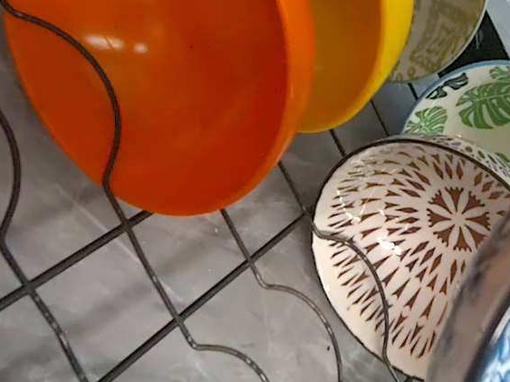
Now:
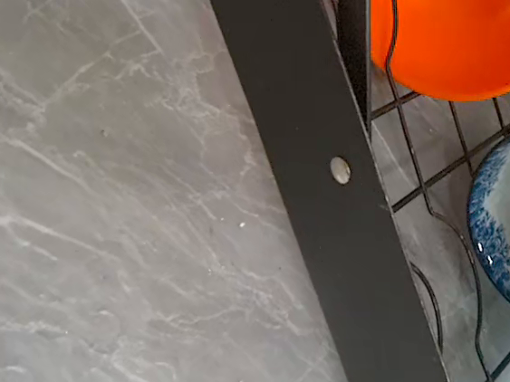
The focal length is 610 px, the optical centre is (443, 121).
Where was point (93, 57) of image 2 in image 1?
out of view
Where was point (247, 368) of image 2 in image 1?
out of view
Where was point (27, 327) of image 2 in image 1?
out of view
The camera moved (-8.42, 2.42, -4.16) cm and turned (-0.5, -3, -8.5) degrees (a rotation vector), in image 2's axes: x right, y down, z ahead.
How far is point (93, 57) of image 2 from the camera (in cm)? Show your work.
Same point in image 1: out of view, so can't triangulate
Depth by eye ≈ 19.5 cm
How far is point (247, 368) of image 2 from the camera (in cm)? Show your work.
Same point in image 1: out of view, so can't triangulate
Depth by eye ≈ 21.7 cm
